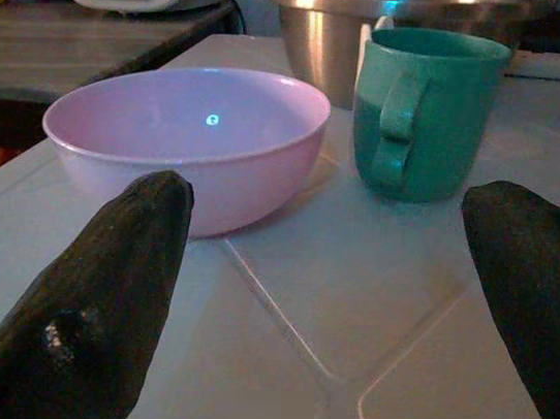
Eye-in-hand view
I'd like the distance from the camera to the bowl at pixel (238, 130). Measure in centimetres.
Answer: Roughly 26.8 centimetres from the viewpoint.
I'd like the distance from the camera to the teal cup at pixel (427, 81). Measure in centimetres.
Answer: Roughly 20.1 centimetres from the viewpoint.
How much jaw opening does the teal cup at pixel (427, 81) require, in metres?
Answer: 0.071 metres, roughly.
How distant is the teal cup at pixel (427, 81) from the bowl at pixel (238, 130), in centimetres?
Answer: They're about 12.0 centimetres apart.
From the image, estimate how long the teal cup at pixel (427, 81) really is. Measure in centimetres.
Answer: around 10.9 centimetres
